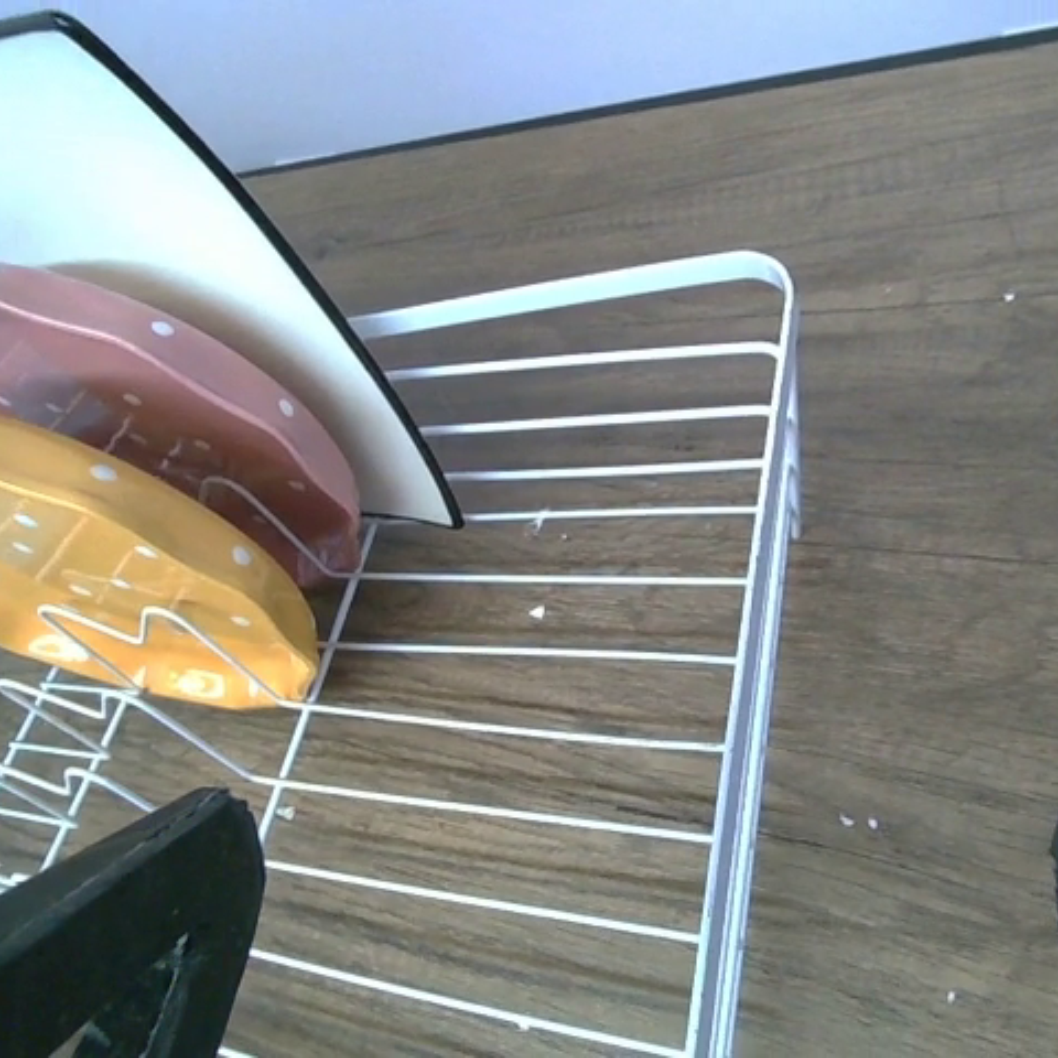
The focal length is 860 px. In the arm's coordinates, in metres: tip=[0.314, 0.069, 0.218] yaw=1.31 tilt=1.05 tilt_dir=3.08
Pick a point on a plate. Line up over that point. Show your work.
Plate: pixel (76, 175)
Where the gripper would land: (872, 995)
Offset right in the picture ≈ -0.188 m
Offset up in the picture ≈ 0.208 m
Picture right, in the arm's axes = (cos(yaw), sin(yaw)) = (cos(1.31), sin(1.31)) = (0.258, 0.966)
Picture up, in the arm's axes = (-sin(yaw), cos(yaw)) = (-0.966, 0.258)
Move = offset right · picture right + offset up · picture up = -0.188 · (0.258, 0.966) + 0.208 · (-0.966, 0.258) = (-0.249, -0.128) m
Goal = tip + move = (0.314, 0.069) + (-0.249, -0.128) = (0.065, -0.059) m
Distance to move = √((-0.249)² + (-0.128)²) = 0.280 m
Lined up before the move (within 0.02 m)? 0.280 ≥ 0.02, so no
